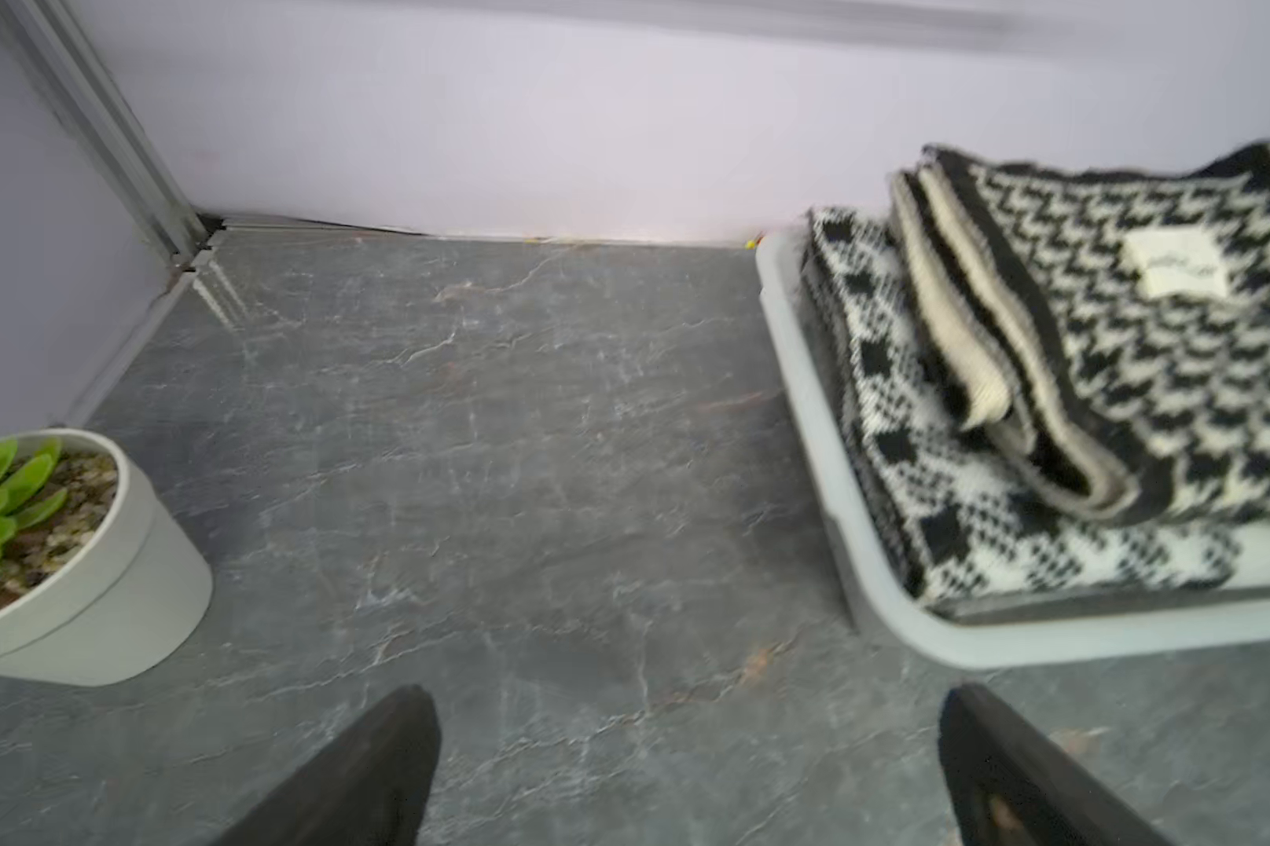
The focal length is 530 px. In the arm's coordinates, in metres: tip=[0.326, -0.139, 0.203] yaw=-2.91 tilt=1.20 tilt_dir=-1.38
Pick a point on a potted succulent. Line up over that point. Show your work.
Potted succulent: at (62, 571)
Going straight down, the gripper lands at: (633, 832)
Offset right in the picture ≈ -0.224 m
Offset up in the picture ≈ 0.065 m
Picture right, in the arm's axes = (cos(yaw), sin(yaw)) = (cos(-2.91), sin(-2.91)) = (-0.973, -0.230)
Picture up, in the arm's axes = (-sin(yaw), cos(yaw)) = (0.230, -0.973)
Move = offset right × picture right + offset up × picture up = -0.224 × (-0.973, -0.230) + 0.065 × (0.230, -0.973) = (0.233, -0.012) m
Goal = tip + move = (0.326, -0.139) + (0.233, -0.012) = (0.559, -0.151) m
Distance to move = √(0.233² + (-0.012)²) = 0.233 m
Lined up before moving (within 0.02 m)? 0.233 ≥ 0.02, so no
